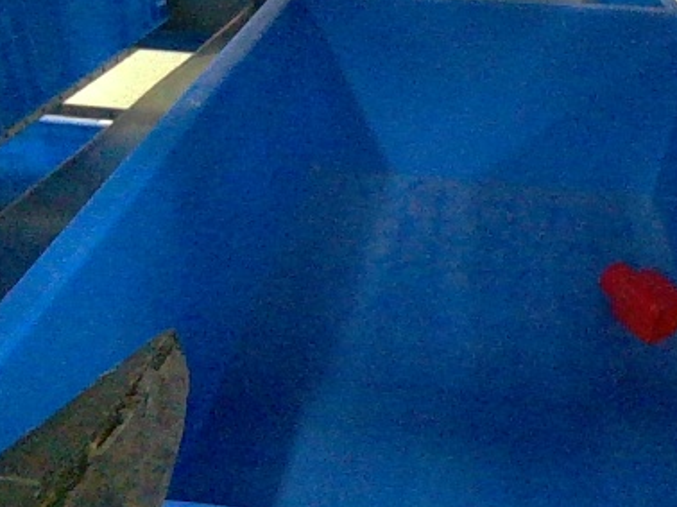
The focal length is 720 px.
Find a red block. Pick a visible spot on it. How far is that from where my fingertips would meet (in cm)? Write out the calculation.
Where the fingertips would meet: at (486, 357), depth ≈ 10.1 cm
Red block: at (647, 300), depth ≈ 48.6 cm
Forward = object depth − fingertip depth = 48.6 − 10.1 = 38.5 cm
Right of the fingertips ≈ 14.4 cm
Down from the fingertips ≈ 4.8 cm
Straight-line distance = √(forward² + right² + down²) = √(38.5² + 14.4² + 4.8²) = 41.4 cm
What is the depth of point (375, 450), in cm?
41.9
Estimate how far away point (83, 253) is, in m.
0.282
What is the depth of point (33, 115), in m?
0.777
